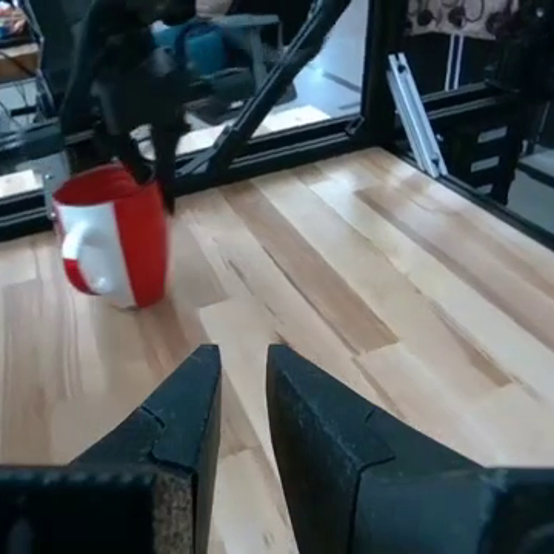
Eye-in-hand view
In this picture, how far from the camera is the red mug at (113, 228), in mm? 384 millimeters.
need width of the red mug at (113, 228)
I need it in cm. 8.5 centimeters.
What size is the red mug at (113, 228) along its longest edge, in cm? 12.3 centimeters.
